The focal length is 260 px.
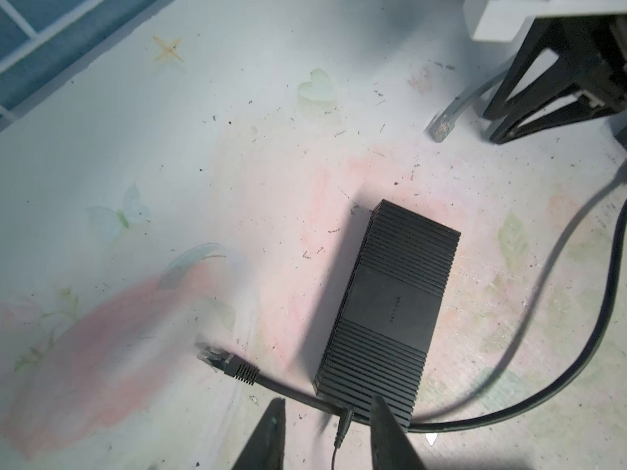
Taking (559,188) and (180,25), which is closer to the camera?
(559,188)

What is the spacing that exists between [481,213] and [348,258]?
130 millimetres

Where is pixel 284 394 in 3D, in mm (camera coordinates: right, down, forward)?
(-21, 111, 189)

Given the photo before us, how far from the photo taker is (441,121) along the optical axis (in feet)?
0.831

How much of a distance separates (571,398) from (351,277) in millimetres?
207

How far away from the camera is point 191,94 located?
0.248m

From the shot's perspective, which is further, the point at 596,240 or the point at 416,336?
the point at 596,240

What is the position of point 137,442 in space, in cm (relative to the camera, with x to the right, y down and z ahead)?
(-12.3, 13.6, 17.9)

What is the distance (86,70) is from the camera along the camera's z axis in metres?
0.248

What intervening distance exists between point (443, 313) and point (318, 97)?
0.211 meters

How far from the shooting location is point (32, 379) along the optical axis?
18.7cm

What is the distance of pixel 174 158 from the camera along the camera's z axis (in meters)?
0.232

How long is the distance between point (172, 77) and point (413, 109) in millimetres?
221

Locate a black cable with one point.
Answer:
(284, 389)

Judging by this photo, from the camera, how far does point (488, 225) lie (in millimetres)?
231

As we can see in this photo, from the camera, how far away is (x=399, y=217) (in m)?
0.199

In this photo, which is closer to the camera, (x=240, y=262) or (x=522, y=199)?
(x=240, y=262)

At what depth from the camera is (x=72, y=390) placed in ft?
0.610

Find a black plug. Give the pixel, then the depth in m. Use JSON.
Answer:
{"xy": [225, 362], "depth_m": 0.190}
